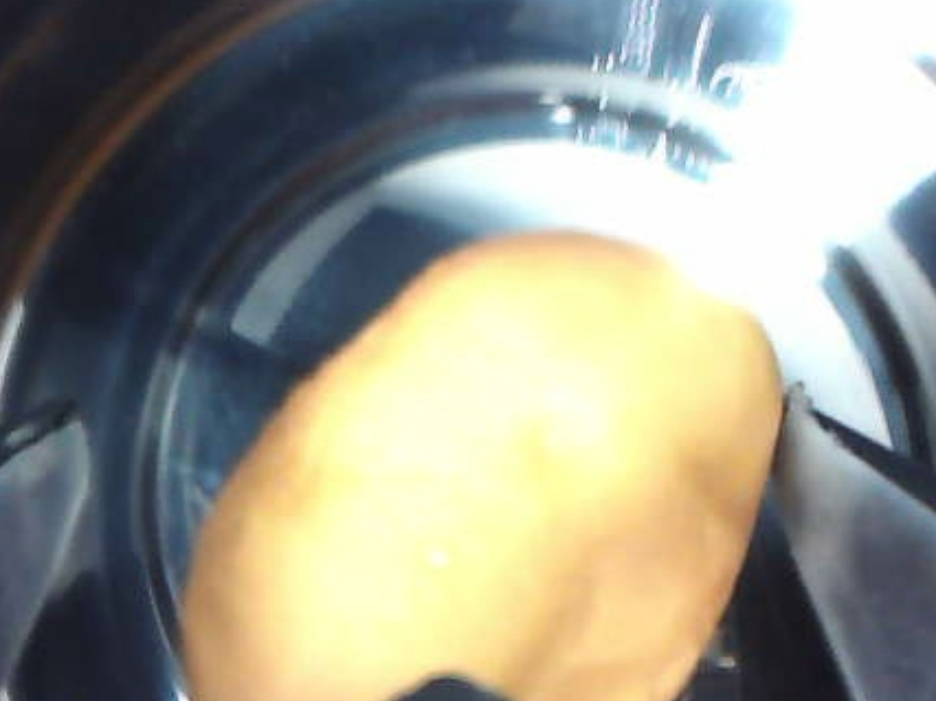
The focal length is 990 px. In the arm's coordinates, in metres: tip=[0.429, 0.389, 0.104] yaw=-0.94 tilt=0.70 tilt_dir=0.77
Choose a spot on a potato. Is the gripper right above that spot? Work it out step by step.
Potato: pixel (482, 486)
Where the gripper would land: (432, 423)
Offset right in the picture ≈ 0.009 m
Offset up in the picture ≈ -0.010 m
Picture right, in the arm's axes = (cos(yaw), sin(yaw)) = (cos(-0.94), sin(-0.94)) = (0.590, -0.808)
Picture up, in the arm's axes = (-sin(yaw), cos(yaw)) = (0.808, 0.590)
Move = offset right * picture right + offset up * picture up = 0.009 * (0.590, -0.808) + (-0.010) * (0.808, 0.590) = (-0.003, -0.013) m
Target = tip + move = (0.429, 0.389) + (-0.003, -0.013) = (0.426, 0.376) m
Distance to move = sqrt((-0.003)^2 + (-0.013)^2) = 0.013 m
Lined up (within 0.02 m)? 0.013 < 0.02, so yes
